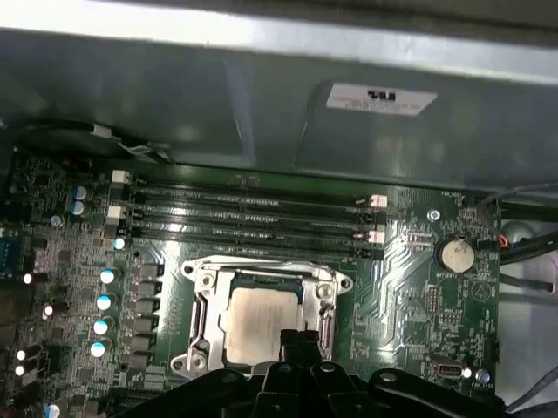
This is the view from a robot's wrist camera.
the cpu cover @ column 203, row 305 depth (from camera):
20.0 cm
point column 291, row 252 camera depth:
20.8 cm
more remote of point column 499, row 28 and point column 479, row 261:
Point column 479, row 261
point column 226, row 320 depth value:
19.9 cm
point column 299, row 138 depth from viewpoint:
15.0 cm
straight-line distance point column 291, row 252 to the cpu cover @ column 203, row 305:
6.0 cm
